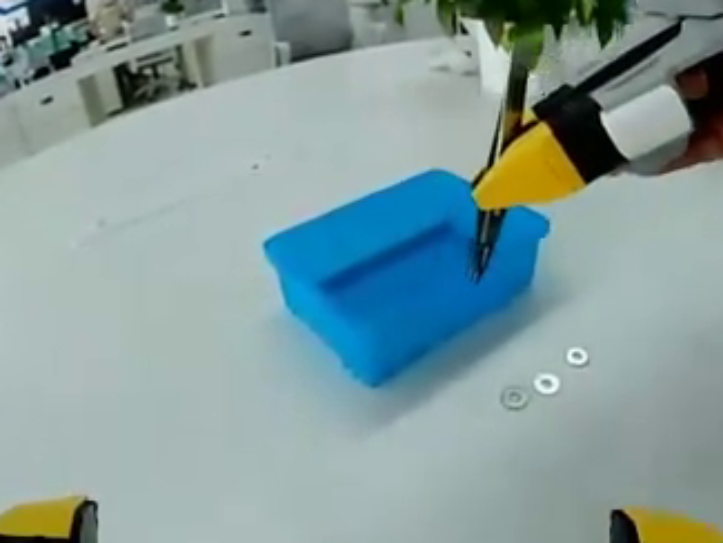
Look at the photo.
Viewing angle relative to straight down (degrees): 53
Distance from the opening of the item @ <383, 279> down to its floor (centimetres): 4.9
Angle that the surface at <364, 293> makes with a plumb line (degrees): 88
